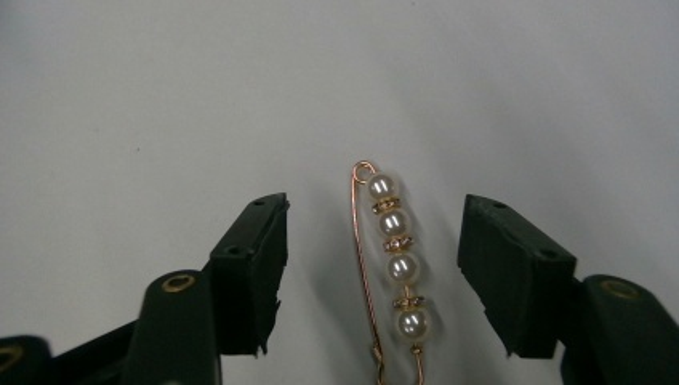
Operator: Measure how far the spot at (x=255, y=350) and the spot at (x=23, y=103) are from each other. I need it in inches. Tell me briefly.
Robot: The distance is about 6.7 in.
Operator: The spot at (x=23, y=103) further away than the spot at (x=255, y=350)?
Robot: yes
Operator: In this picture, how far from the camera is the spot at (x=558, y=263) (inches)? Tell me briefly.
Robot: About 2.5 in.
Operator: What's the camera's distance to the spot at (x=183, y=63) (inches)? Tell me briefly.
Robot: Looks like 5.9 in.
